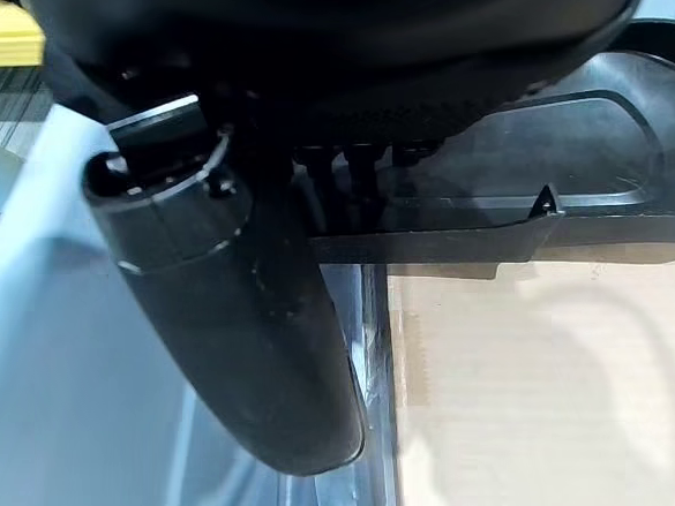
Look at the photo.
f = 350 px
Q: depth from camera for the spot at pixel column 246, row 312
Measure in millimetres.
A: I'd estimate 64 millimetres.
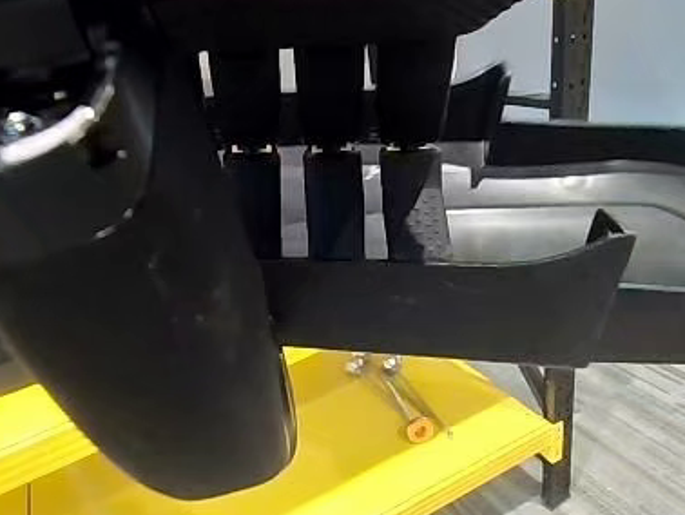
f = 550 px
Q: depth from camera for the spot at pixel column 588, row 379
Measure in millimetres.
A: I'd estimate 1428 millimetres.
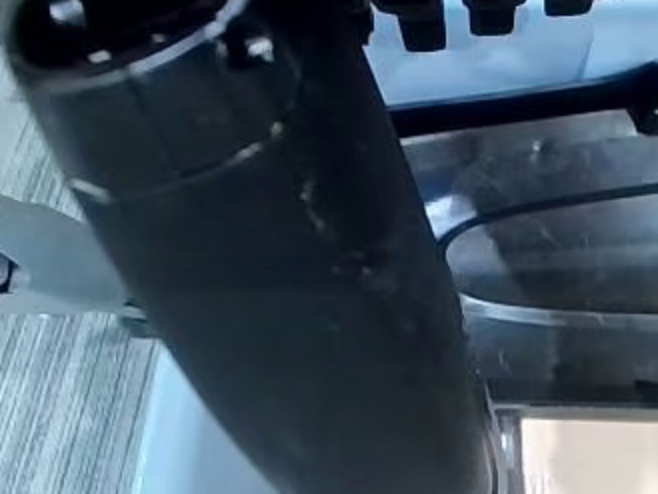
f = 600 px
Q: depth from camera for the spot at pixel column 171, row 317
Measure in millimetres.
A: I'd estimate 74 millimetres.
